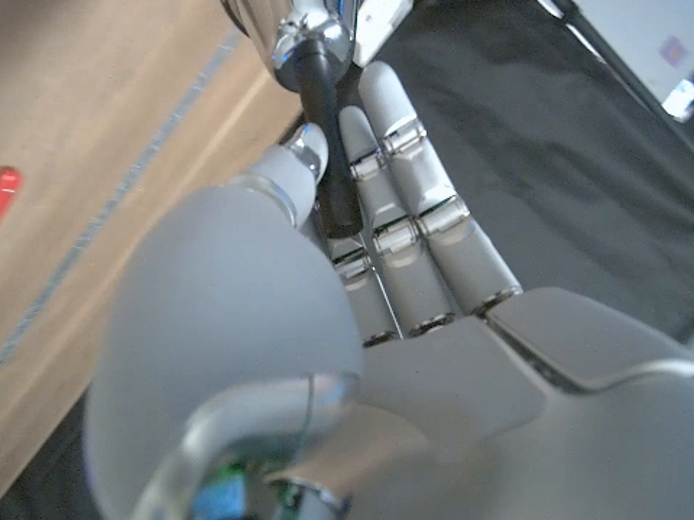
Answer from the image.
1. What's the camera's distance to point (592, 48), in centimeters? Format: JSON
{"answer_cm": 59}
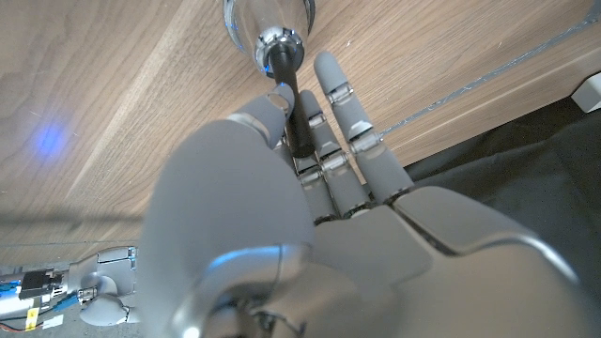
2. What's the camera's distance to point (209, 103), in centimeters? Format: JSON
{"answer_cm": 24}
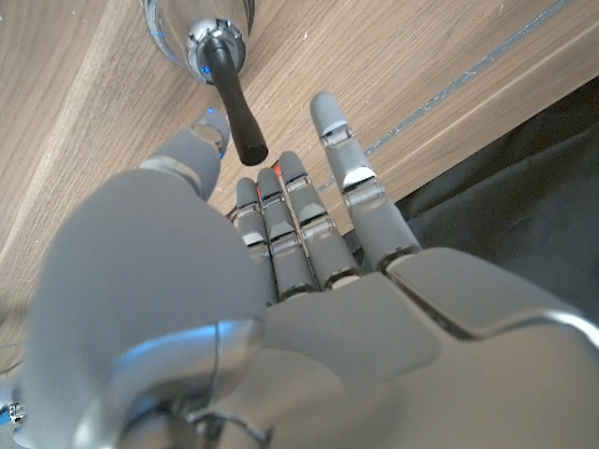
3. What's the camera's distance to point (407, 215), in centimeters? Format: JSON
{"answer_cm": 66}
